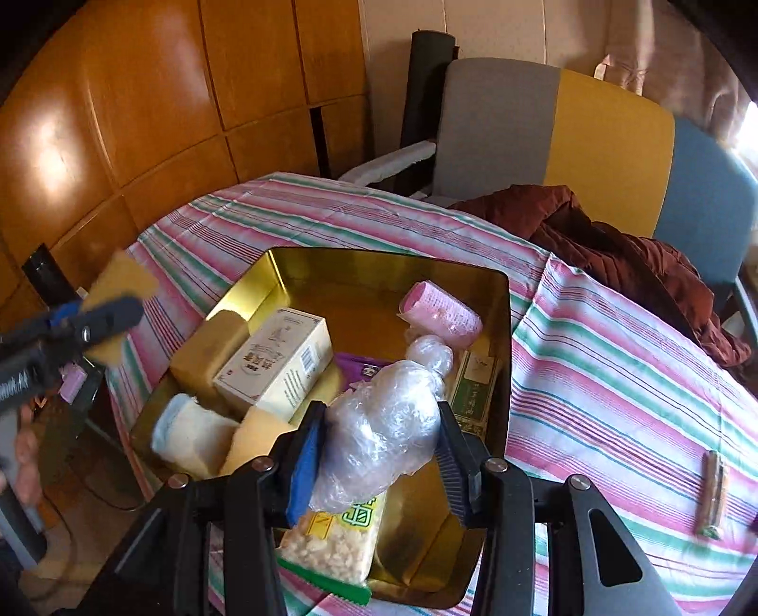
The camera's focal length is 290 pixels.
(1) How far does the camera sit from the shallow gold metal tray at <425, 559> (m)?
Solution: roughly 0.157 m
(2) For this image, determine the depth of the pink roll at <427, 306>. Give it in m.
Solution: roughly 0.222 m
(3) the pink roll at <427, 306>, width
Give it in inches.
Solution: roughly 1.3 in
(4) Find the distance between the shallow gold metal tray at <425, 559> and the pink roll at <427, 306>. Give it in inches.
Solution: roughly 7.5 in
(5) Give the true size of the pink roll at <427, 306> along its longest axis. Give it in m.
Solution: roughly 0.067 m
